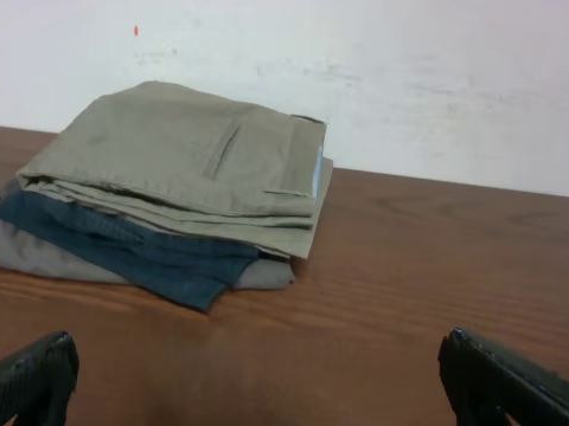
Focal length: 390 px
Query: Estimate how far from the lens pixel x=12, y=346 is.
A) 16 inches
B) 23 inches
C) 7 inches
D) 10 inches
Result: D
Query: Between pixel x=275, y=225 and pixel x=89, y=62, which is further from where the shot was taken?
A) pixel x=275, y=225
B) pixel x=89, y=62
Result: B
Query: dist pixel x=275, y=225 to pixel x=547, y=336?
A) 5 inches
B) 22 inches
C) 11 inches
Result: C
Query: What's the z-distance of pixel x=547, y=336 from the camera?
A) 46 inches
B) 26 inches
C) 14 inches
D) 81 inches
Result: C
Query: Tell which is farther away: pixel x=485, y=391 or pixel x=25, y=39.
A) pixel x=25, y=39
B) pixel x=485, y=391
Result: A
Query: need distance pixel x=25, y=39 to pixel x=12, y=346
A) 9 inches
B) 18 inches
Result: B
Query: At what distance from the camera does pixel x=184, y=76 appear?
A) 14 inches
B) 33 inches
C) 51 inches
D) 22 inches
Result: D
